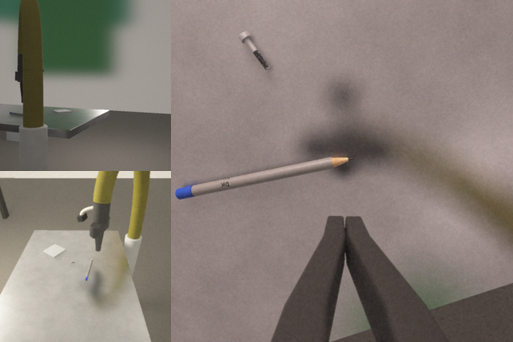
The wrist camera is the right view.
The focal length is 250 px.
Suppose you drive the end effector forward by 9 cm. Would you still come up short of the pen? Format: JSON Answer: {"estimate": false}
How far forward is the bolt, measured from the fingertips along where the gripper points? (Unit: centimeters) Format: JSON Answer: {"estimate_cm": 6.3}
In the wrist camera's image, what's the vertical gap between the bolt and the gripper's pointing direction? (Unit: centimeters) Format: JSON Use signs: + is down. Answer: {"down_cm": -11.0}
Does the bolt lie on the left-hand or right-hand side of the gripper? Format: JSON Answer: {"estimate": "left"}
how far left right up down to get on the pen
(Unit: centimeters) Format: JSON Positive means right and down. Answer: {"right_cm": -6.1, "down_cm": -1.4}
